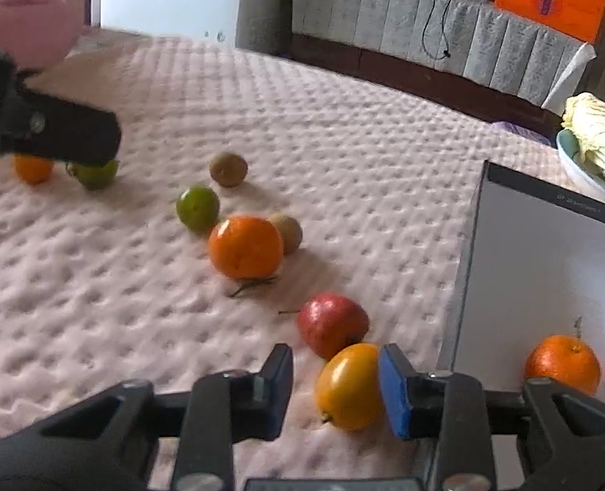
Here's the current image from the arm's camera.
(1) How far away does point (51, 371) sit from the point where this was shot, in meters?
Solution: 0.181
(2) Am I right that point (8, 232) is closer to the camera than point (492, 92), or not? True or false?
Solution: True.
(3) am i right that point (191, 97) is further from camera than point (138, 48)
True or false?
Solution: False.
(4) Is point (119, 235) or is point (358, 391) the farther one from the camera?
Solution: point (119, 235)
(5) Estimate, in the real 3D scene, the distance from point (51, 371) to point (191, 97). Use meters.
Solution: 0.321
